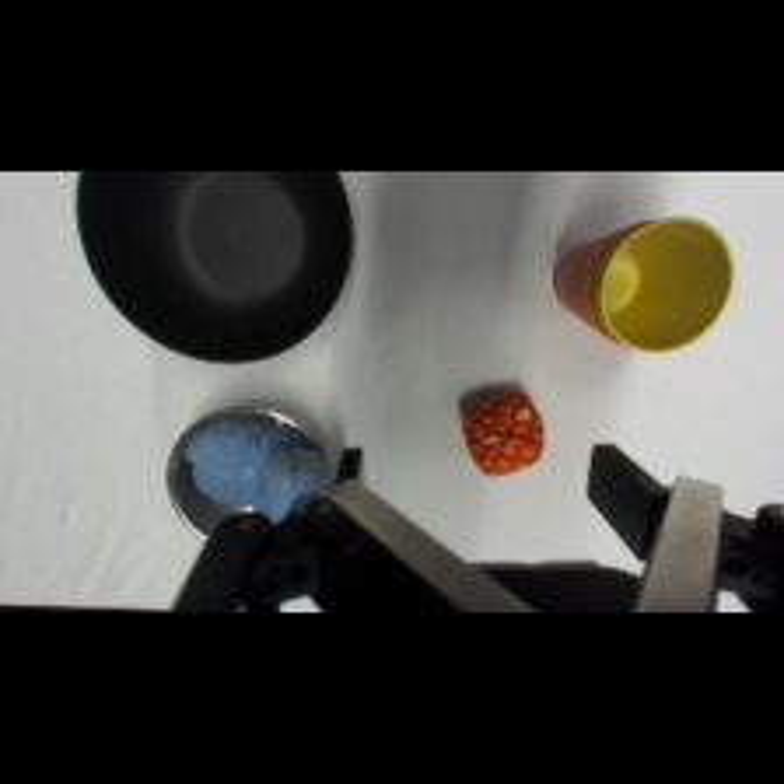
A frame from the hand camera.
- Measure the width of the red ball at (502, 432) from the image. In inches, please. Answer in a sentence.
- That'd be about 2.5 inches.
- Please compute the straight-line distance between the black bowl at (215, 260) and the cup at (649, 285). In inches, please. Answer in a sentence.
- They're about 13.0 inches apart.
